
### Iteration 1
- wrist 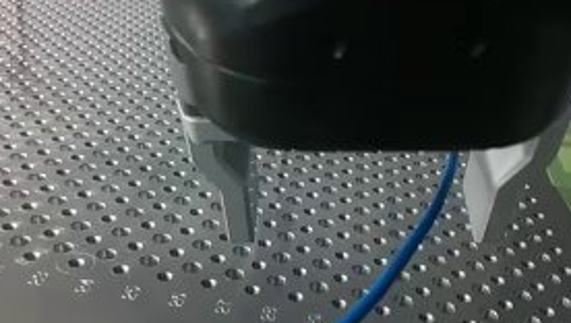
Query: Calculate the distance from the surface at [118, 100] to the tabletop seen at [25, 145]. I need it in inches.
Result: Around 3.8 inches
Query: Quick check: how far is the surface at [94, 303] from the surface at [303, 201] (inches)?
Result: Around 5.4 inches
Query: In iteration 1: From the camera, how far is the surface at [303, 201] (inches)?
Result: Around 14.2 inches

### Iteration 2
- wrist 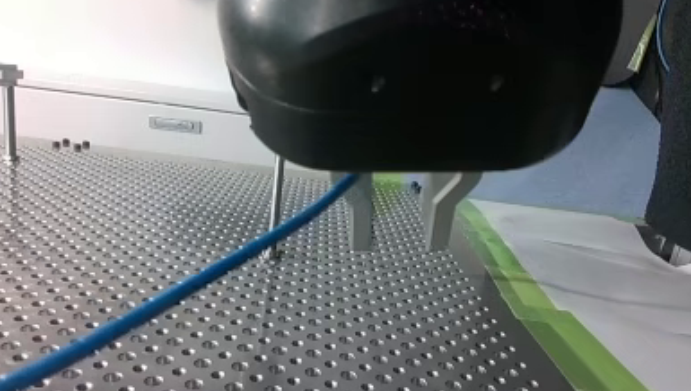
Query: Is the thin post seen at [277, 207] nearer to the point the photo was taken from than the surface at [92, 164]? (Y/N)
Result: Y
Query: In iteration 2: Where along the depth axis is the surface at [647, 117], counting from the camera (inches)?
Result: Around 45.9 inches
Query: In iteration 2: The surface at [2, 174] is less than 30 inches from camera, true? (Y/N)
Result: Y

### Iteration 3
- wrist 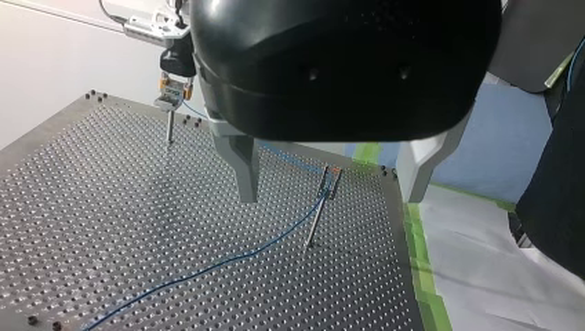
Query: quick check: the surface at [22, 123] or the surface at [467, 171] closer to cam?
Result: The surface at [467, 171]
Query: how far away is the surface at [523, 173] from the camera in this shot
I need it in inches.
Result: Around 49.1 inches
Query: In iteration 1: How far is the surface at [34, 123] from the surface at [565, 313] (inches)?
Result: Around 13.1 inches
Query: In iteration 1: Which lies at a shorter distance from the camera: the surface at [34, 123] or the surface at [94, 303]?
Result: The surface at [94, 303]

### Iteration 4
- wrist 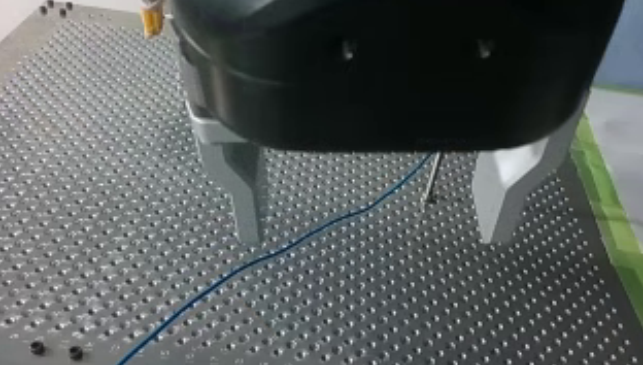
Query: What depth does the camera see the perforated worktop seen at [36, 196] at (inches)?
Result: Around 25.1 inches
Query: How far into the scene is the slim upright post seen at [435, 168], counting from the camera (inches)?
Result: Around 27.6 inches
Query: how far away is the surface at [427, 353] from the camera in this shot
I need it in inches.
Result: Around 21.1 inches

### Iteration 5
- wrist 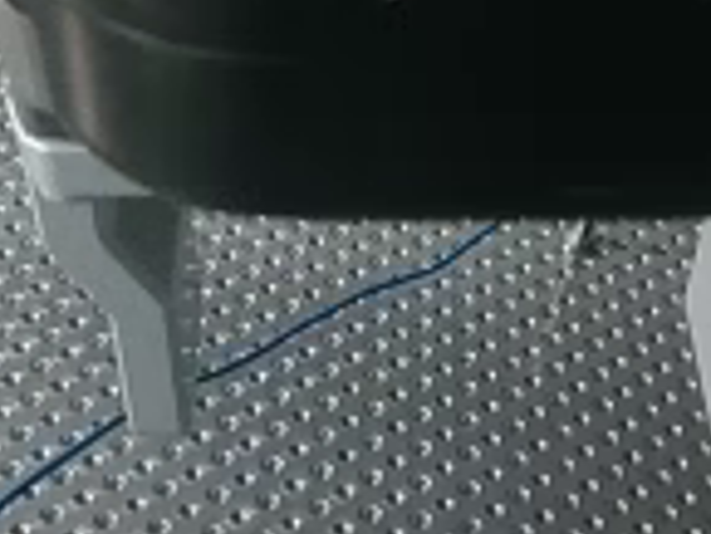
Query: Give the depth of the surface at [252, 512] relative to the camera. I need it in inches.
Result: Around 22.3 inches
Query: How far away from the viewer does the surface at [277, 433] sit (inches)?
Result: Around 23.7 inches
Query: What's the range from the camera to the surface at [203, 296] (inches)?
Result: Around 26.1 inches

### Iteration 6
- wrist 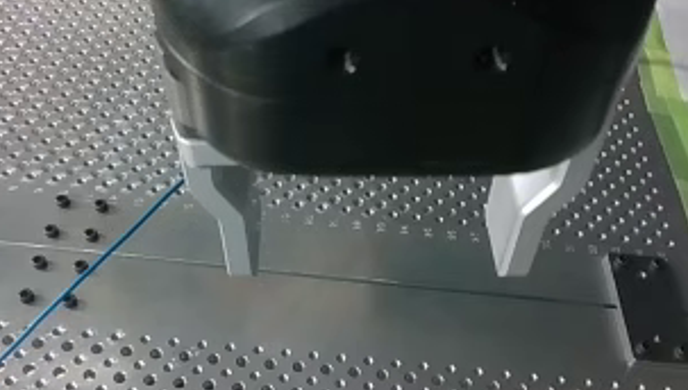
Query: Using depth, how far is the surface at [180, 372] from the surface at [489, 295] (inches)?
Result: Around 9.6 inches
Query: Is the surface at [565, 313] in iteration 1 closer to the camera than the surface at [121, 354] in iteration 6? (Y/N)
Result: Y
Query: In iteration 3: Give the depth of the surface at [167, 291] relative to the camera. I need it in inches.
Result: Around 23.6 inches
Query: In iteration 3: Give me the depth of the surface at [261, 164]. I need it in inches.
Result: Around 38.2 inches
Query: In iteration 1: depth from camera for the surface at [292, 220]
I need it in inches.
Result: Around 13.6 inches
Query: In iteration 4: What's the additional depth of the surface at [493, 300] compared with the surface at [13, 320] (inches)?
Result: Around 3.5 inches
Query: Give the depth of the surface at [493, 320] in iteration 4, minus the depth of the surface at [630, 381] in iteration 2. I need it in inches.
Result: 9.6 inches
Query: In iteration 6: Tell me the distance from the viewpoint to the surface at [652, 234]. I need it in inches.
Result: Around 23.8 inches
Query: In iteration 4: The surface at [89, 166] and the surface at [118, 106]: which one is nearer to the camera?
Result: The surface at [89, 166]
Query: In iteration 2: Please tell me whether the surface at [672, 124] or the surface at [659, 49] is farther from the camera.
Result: The surface at [659, 49]
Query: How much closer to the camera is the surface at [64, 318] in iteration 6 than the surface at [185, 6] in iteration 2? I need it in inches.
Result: 38.4 inches
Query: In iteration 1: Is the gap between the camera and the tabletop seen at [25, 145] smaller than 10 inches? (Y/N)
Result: N
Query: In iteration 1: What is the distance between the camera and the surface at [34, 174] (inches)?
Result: Around 14.0 inches
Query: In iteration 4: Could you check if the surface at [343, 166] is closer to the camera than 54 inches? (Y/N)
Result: Y
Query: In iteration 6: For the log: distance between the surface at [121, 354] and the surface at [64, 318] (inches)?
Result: Around 2.0 inches
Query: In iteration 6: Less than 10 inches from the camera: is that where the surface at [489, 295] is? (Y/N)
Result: N
